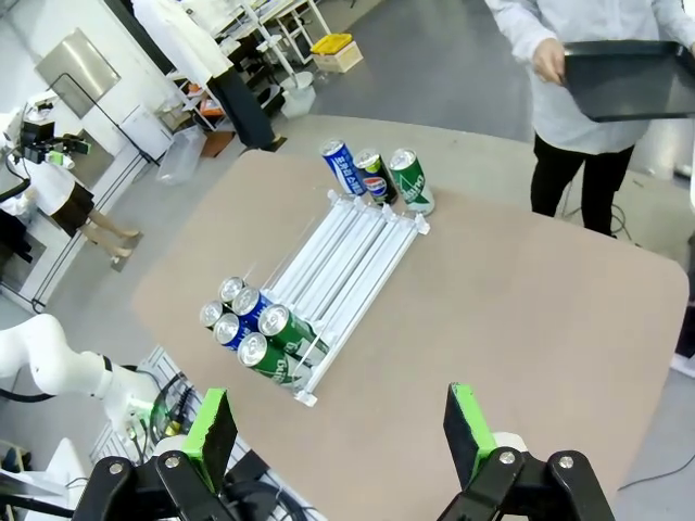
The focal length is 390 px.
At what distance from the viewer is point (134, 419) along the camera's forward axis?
885 millimetres

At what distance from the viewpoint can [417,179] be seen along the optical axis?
654mm

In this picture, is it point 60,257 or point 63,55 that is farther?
point 60,257

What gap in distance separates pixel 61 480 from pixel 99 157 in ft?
12.495

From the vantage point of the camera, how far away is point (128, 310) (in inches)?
104.80

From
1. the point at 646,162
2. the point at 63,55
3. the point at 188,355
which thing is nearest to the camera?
the point at 188,355

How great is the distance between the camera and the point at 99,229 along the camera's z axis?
3001 mm

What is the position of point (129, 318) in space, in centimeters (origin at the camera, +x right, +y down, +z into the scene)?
(-162.2, 37.5, 261.0)

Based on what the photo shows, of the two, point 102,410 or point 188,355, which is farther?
point 102,410

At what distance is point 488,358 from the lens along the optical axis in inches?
21.19

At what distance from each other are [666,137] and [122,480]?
2.371m

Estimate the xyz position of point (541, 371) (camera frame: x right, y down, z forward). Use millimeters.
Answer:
(270, 145, 493)

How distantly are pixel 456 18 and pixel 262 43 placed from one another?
1.696 meters

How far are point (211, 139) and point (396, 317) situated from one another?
3364 mm

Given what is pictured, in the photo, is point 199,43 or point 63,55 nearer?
point 199,43

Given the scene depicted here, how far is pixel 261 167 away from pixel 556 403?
3.044ft

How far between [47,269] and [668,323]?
5.045 m

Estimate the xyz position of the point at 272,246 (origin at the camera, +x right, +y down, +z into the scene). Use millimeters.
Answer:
(-168, -47, 861)

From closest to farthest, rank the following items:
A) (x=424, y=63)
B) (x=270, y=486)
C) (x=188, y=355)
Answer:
(x=270, y=486) < (x=188, y=355) < (x=424, y=63)

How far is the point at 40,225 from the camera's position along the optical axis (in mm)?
3411

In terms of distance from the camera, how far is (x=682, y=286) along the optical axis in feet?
1.462

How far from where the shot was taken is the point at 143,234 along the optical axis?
314.2cm

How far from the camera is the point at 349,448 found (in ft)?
1.811
